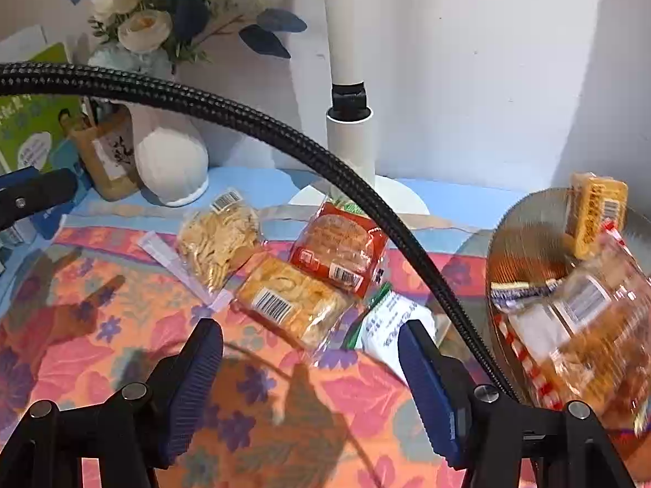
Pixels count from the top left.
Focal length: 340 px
**Actual length of the yellow pack at pixel (x=292, y=296), please. [meters]**
0.080 metres

**how far the white pack at pixel (x=392, y=318) from the red pack at pixel (x=339, y=244)
[meters]**
0.074 metres

